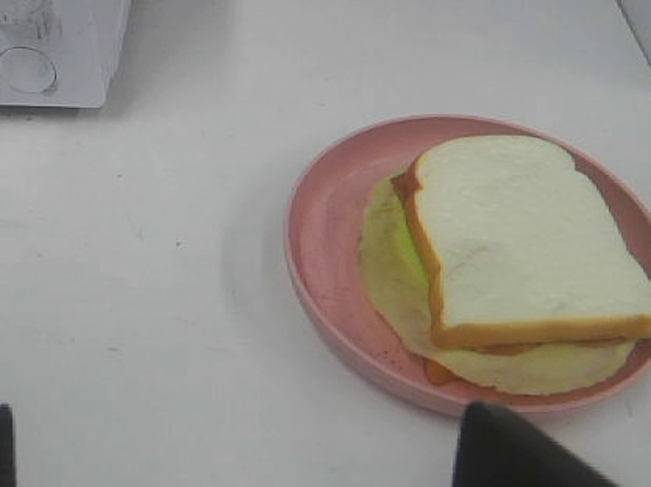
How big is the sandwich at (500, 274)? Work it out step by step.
Physical span ≈ 14.9 cm
Edge pixels: (429, 150), (568, 391)
Apparent span = √((568 − 429)² + (391 − 150)²) = 278 px
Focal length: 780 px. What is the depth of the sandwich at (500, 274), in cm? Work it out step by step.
Distance from the camera = focal length × physical span / apparent span = 780 × 14.9 / 278 = 41.8 cm
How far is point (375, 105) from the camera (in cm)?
54.6
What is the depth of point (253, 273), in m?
0.449
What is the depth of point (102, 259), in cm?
45.5
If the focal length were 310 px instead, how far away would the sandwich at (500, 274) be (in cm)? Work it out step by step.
Distance from the camera = focal length × physical span / apparent span = 310 × 14.9 / 278 = 16.6 cm
